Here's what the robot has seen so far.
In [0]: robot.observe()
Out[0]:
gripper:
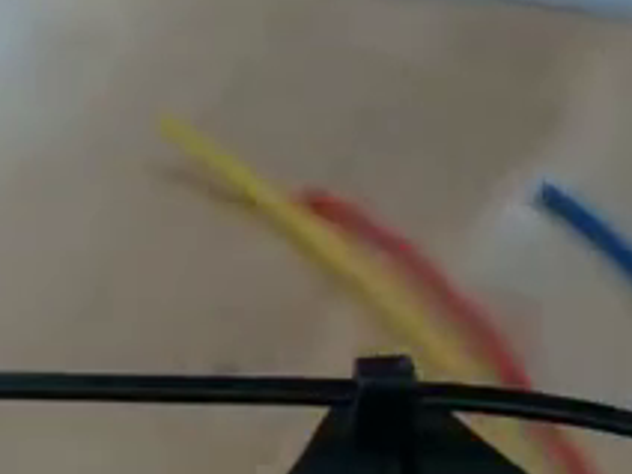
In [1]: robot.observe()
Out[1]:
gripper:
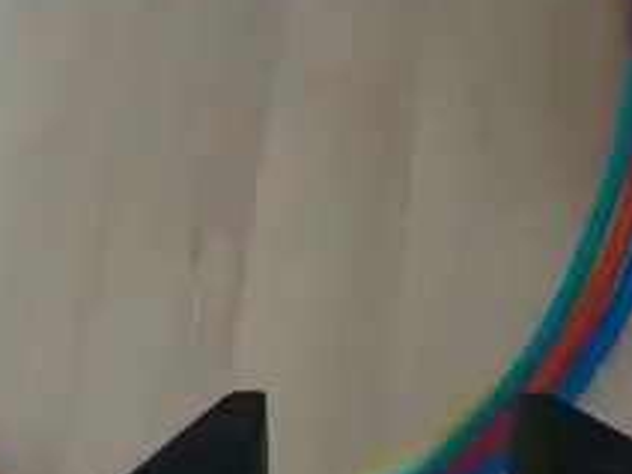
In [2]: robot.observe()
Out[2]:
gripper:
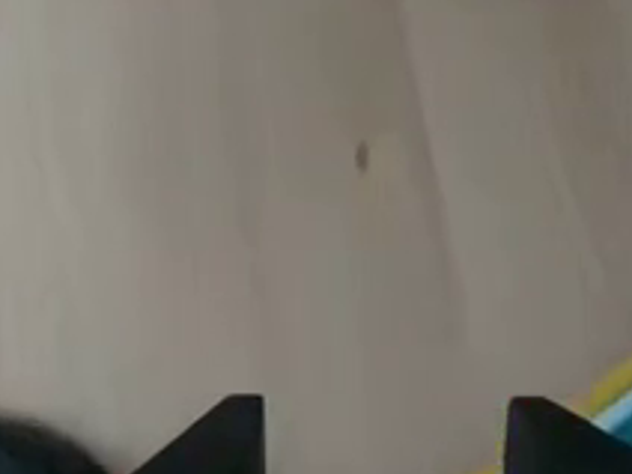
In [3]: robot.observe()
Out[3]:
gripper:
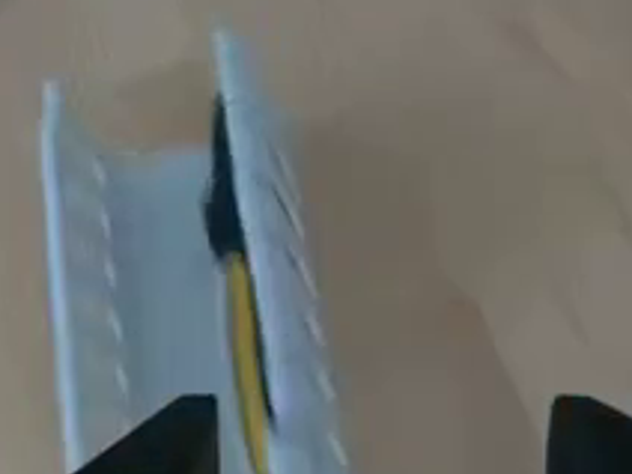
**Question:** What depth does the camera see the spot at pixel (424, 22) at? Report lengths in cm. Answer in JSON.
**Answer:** {"estimate_cm": 26.7}

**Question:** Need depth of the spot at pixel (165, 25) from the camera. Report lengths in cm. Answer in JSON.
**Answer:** {"estimate_cm": 29.1}

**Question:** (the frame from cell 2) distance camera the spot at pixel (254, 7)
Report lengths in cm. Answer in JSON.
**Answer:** {"estimate_cm": 23.1}

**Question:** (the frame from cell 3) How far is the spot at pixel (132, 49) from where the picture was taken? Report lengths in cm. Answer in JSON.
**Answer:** {"estimate_cm": 29.0}

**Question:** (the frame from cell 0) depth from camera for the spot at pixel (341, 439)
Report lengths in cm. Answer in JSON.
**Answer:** {"estimate_cm": 9.3}

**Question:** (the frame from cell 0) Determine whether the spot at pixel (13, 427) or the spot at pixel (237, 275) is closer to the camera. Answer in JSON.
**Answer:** {"estimate": "spot at pixel (13, 427)"}

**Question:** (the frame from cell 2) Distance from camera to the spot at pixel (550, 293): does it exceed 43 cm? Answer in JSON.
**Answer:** {"estimate": false}

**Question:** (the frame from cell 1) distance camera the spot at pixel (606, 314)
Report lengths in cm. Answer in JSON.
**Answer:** {"estimate_cm": 23.5}

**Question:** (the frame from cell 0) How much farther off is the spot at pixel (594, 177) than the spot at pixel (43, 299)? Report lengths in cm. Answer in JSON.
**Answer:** {"estimate_cm": 9.3}

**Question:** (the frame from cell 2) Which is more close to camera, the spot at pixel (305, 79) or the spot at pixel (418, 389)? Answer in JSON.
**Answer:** {"estimate": "spot at pixel (418, 389)"}

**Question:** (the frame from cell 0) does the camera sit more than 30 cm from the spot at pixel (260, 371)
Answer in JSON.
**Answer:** {"estimate": false}

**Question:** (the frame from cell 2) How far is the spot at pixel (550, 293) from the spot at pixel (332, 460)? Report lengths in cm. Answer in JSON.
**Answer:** {"estimate_cm": 5.4}

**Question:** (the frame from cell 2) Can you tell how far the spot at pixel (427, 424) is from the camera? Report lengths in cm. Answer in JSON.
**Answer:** {"estimate_cm": 18.0}

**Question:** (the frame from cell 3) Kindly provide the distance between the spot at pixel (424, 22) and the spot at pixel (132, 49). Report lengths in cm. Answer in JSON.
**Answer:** {"estimate_cm": 8.8}

